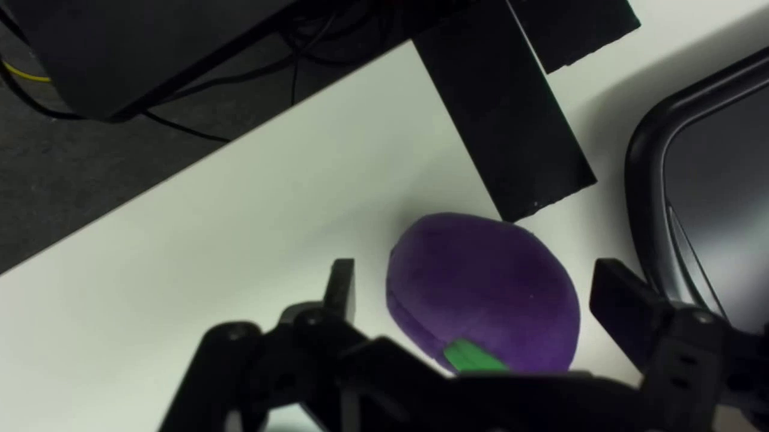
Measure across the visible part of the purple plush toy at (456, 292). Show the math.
Actual size ~ 7.7 cm
Endpoints: (386, 292), (575, 292)
Apparent size = 575 - 386 = 189 px
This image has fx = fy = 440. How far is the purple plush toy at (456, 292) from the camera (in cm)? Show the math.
Depth = focal length * actual size / apparent size = 440 * 7.7 / 189 = 17.9 cm
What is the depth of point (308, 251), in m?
0.230
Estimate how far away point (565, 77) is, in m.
0.217
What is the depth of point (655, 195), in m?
0.191
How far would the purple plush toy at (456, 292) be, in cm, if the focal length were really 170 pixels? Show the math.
Depth = focal length * actual size / apparent size = 170 * 7.7 / 189 = 6.9 cm
